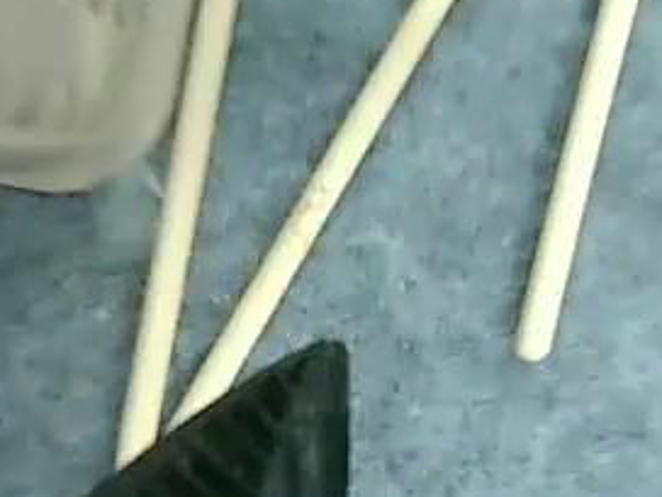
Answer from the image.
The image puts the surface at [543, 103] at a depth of 18 cm.
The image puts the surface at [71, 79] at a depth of 15 cm.
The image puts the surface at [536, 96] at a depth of 18 cm.
